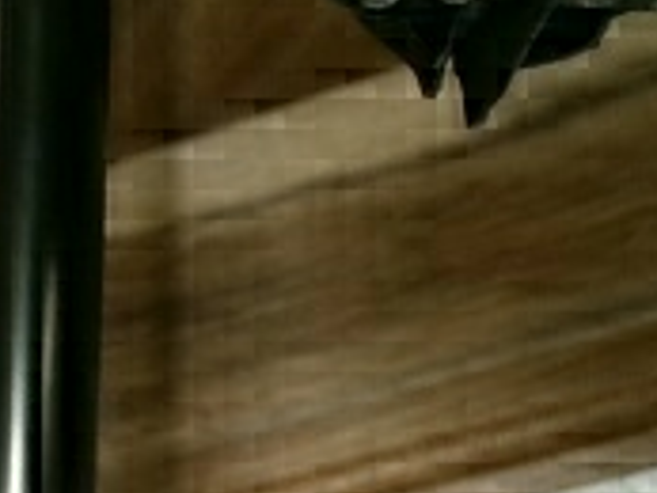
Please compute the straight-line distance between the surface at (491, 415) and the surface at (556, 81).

2.6 inches

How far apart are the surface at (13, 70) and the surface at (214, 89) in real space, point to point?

2.9 inches

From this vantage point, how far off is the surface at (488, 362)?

9.1 inches

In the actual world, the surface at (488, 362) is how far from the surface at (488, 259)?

0.8 inches

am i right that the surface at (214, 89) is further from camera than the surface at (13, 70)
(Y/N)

Y

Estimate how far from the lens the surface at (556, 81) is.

9.4 inches

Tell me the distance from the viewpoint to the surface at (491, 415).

9.1 inches

